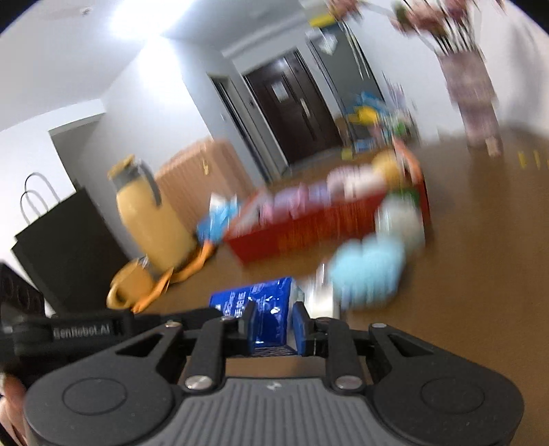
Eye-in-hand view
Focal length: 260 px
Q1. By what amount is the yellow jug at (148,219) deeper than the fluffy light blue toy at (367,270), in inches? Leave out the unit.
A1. 13.1

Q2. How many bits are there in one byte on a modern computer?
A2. Eight bits

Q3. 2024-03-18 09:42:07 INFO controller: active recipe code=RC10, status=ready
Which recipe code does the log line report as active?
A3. The active recipe code is RC10.

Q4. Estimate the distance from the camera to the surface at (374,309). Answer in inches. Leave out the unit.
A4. 9.4

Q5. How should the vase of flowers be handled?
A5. Hold the vase steadily with a gentle grip and keep it upright so that it doesn't tip over.

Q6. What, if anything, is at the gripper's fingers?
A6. A blue and white striped object appears to be between the gripper's fingers.

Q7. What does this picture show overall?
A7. A tilted, slightly blurred view of a wooden surface in a room, with various household items on it and a black gripper in the foreground.

